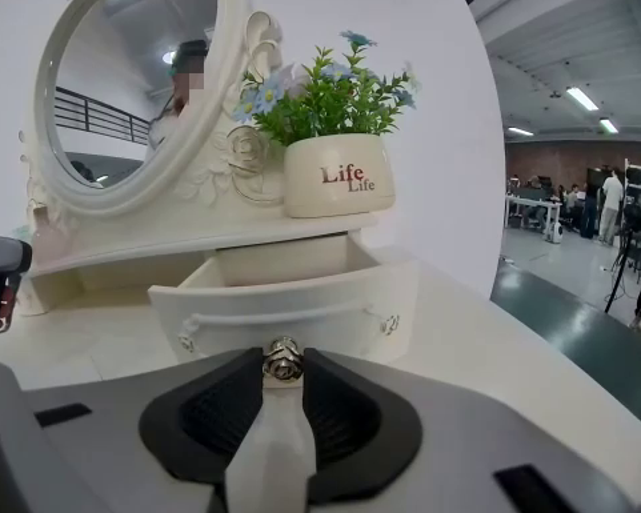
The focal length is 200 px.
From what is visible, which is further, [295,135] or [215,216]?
[215,216]

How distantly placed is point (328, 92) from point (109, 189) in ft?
1.172

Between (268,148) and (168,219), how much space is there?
18.7 centimetres

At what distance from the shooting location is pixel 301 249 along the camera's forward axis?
0.190 m

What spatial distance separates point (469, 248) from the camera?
358 mm

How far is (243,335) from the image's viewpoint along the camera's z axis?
10.3 cm

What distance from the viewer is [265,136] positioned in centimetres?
23.1

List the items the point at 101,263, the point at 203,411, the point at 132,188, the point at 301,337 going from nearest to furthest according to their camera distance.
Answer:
1. the point at 203,411
2. the point at 301,337
3. the point at 101,263
4. the point at 132,188

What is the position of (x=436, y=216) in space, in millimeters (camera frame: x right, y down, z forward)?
(195, -66, 319)

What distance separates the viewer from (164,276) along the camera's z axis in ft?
0.842

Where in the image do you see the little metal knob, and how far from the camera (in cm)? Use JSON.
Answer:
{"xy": [284, 357], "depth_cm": 9.9}

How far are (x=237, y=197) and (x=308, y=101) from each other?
0.153m

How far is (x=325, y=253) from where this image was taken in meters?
0.193

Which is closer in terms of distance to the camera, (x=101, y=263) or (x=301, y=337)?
(x=301, y=337)

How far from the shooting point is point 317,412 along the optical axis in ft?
0.272

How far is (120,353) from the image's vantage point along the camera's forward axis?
11.9 centimetres

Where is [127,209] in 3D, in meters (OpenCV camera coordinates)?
(-0.306, -0.077, 0.231)

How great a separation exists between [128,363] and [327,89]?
30.3cm
